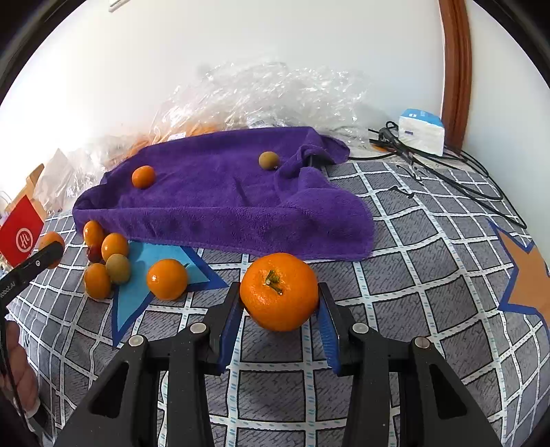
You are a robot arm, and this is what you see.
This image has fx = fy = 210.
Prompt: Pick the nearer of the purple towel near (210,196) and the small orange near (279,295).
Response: The small orange.

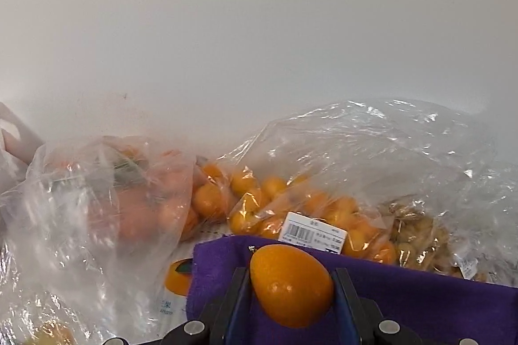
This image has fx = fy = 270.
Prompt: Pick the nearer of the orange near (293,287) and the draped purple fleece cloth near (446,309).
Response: The orange.

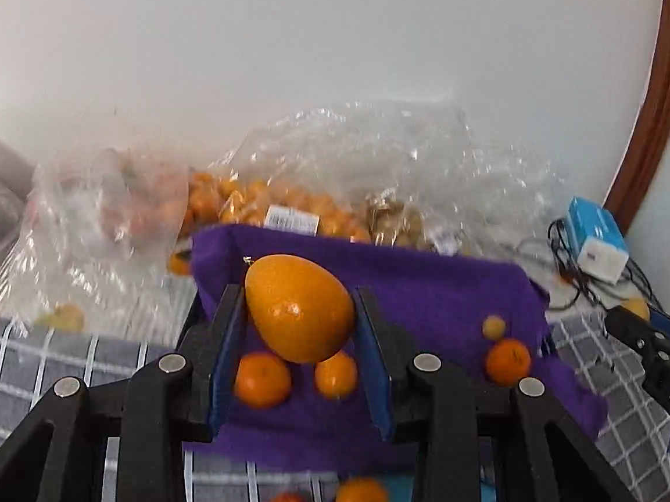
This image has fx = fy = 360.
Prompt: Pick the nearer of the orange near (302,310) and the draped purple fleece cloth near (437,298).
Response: The orange.

